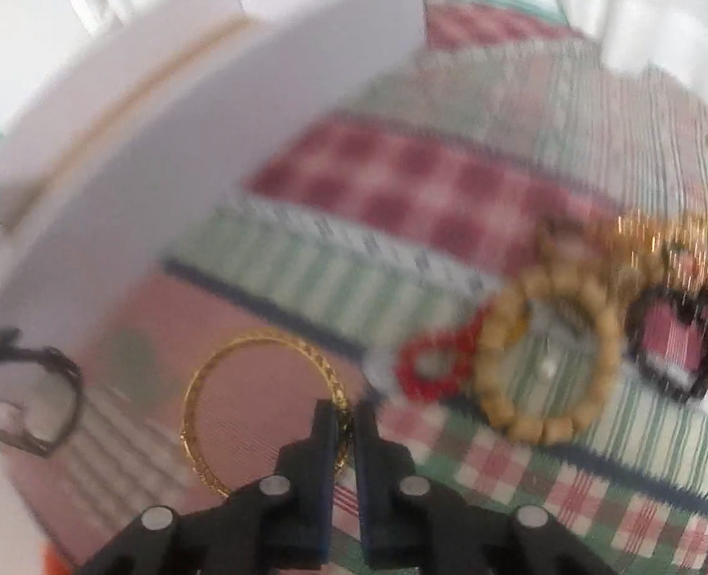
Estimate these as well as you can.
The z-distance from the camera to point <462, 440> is 17.2 cm.
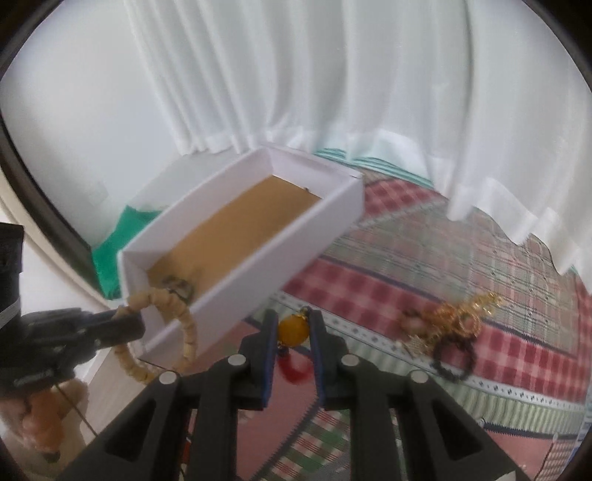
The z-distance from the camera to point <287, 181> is 57.6 cm.
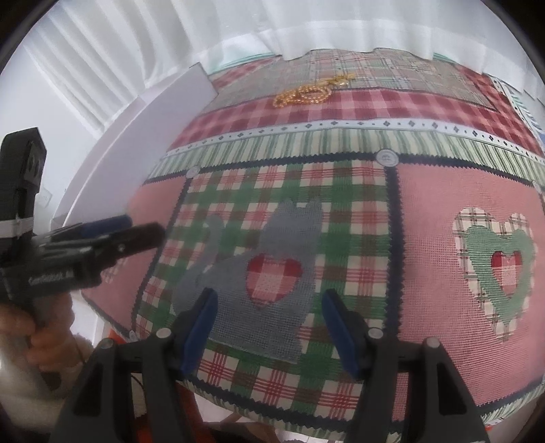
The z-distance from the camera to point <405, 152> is 16.9 cm.
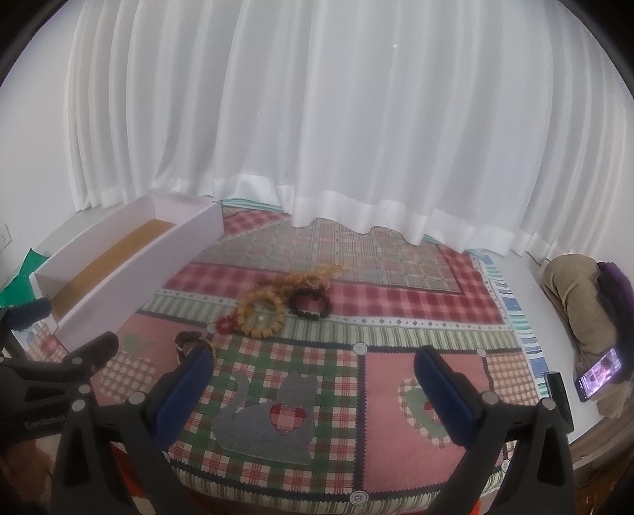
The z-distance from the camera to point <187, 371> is 8.7 cm.
